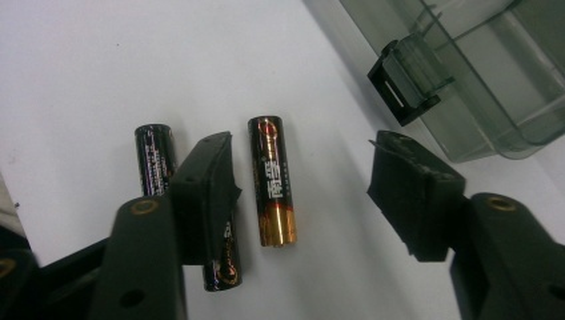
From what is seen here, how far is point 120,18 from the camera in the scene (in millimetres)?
135

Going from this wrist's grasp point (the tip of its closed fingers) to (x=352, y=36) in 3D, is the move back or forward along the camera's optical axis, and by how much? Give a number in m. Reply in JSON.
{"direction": "forward", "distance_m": 0.018}

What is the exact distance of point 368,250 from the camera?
4.55 inches

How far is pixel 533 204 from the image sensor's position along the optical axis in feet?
0.385

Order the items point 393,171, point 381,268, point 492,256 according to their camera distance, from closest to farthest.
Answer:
point 492,256
point 393,171
point 381,268

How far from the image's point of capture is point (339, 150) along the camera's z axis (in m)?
0.123

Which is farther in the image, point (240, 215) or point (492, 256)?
point (240, 215)

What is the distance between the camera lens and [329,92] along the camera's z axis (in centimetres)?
12.7

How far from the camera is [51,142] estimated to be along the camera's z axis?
0.415 feet

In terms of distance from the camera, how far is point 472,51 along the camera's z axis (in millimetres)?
128

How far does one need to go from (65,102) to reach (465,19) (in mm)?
170

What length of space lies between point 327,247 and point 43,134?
133 millimetres

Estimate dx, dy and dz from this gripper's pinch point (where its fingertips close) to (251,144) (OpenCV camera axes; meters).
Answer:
(-0.021, -0.013, 0.005)

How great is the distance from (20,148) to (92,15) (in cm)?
6.9

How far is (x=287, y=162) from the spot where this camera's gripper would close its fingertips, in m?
0.010

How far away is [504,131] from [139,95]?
0.137 m

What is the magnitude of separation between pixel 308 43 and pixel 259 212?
0.257 ft

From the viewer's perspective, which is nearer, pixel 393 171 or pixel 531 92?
pixel 393 171

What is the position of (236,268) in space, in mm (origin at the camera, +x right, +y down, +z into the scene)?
(-17, 40, 107)

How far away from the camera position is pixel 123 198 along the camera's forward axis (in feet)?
0.401

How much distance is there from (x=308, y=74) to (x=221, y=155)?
0.210 feet

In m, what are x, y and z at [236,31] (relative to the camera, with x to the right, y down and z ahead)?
(-0.021, -0.059, 0.133)

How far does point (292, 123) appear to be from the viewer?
125 mm

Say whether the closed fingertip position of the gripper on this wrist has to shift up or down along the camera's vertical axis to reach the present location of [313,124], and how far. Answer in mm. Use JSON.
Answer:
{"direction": "up", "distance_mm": 22}

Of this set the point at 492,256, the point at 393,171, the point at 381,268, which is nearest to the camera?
the point at 492,256

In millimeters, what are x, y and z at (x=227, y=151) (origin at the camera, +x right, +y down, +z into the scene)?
(-17, -3, 92)
